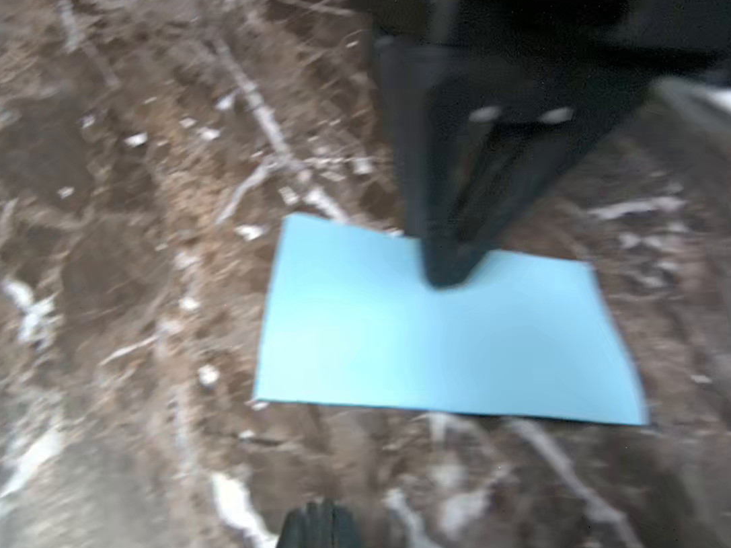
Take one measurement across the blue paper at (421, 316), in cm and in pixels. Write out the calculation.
Actual size ≈ 12.3 cm
Edges: (267, 306), (615, 329)
Size in the image = √((615 − 267)² + (329 − 306)²) = 349 px
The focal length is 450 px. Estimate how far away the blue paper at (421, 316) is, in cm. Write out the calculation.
Distance = focal length × actual size / size in the image = 450 × 12.3 / 349 = 15.9 cm
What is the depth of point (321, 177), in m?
0.19
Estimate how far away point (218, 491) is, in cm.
13.1
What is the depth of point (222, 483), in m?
0.13
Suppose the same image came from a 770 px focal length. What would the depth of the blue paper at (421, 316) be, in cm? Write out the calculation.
Distance = focal length × actual size / size in the image = 770 × 12.3 / 349 = 27.1 cm
